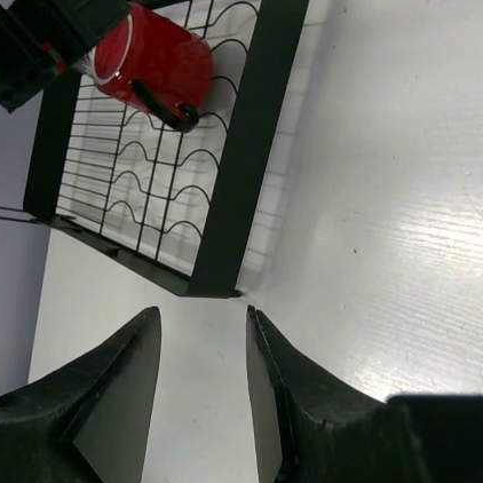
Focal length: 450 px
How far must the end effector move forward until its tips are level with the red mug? 30.4cm
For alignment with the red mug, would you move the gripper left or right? left
